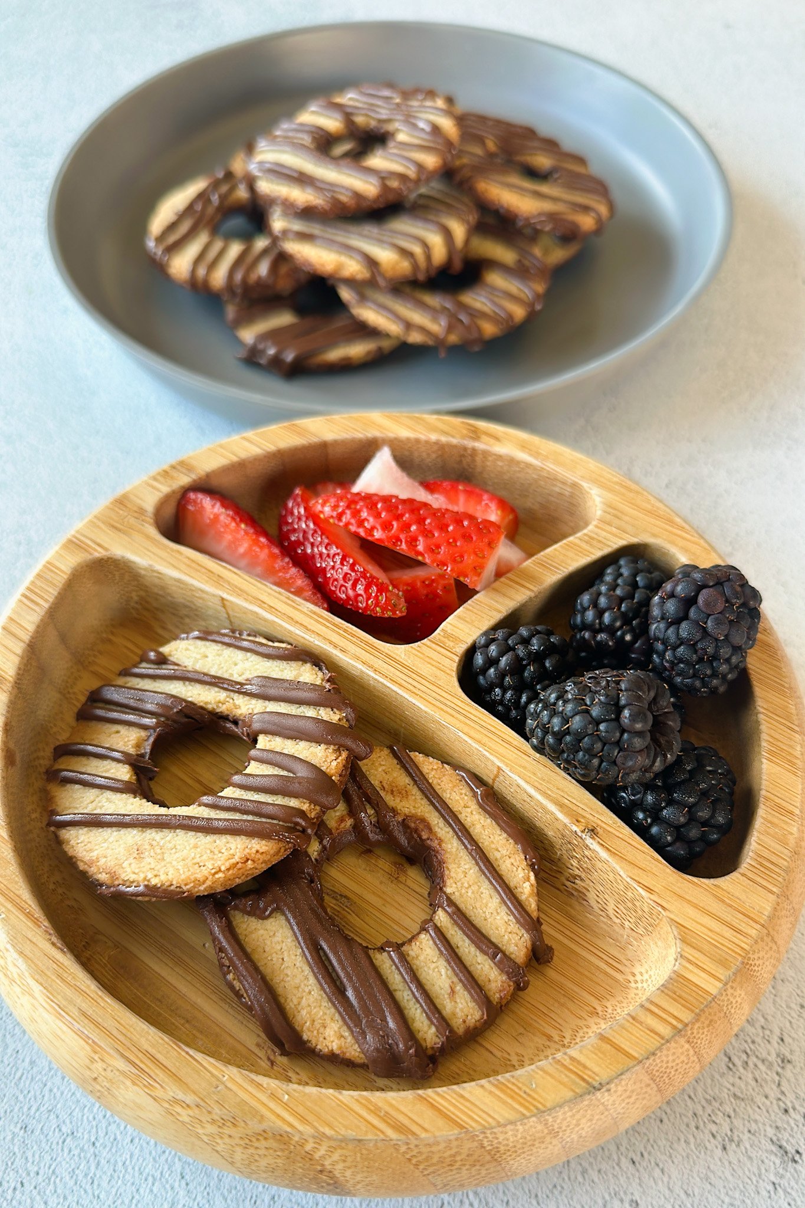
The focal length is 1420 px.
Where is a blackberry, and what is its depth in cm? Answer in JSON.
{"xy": [606, 726], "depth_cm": 26.8}
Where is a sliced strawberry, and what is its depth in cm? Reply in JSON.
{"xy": [420, 532], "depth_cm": 31.0}
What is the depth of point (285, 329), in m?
0.402
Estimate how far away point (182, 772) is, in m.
0.307
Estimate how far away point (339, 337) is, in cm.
40.0
